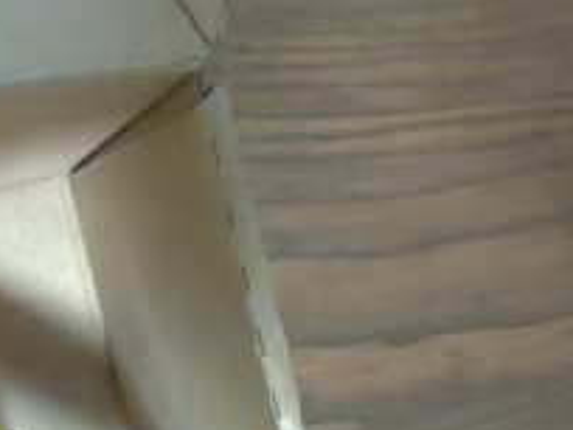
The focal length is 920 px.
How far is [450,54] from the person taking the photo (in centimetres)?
28.3

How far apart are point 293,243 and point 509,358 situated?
8.1 centimetres

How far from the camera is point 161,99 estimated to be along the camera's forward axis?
0.537 ft

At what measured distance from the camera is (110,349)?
0.231 metres

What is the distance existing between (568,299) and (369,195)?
0.262 ft

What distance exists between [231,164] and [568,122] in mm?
186

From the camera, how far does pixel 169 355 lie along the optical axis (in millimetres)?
187

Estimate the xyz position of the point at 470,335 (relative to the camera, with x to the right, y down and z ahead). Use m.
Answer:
(0.056, 0.036, 0.277)

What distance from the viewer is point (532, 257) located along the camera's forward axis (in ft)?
0.949

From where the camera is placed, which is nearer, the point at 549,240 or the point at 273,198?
the point at 273,198

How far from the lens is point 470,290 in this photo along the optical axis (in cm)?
27.8

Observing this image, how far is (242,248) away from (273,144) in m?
0.113

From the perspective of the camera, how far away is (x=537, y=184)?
29.2 cm

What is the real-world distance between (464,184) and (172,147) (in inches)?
5.51

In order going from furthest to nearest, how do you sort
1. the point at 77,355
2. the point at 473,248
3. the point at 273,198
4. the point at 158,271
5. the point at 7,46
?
the point at 473,248 > the point at 273,198 > the point at 77,355 > the point at 158,271 > the point at 7,46

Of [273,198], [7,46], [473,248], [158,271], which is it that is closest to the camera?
[7,46]

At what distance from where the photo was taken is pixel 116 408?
23.1cm

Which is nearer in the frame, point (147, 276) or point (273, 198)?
point (147, 276)

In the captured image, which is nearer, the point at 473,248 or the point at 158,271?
the point at 158,271

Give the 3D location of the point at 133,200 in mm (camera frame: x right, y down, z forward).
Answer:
(-31, -3, 189)

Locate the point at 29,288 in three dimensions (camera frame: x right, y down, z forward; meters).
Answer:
(-0.061, 0.017, 0.224)

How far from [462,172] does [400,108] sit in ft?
0.094

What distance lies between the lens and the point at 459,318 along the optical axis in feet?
0.903
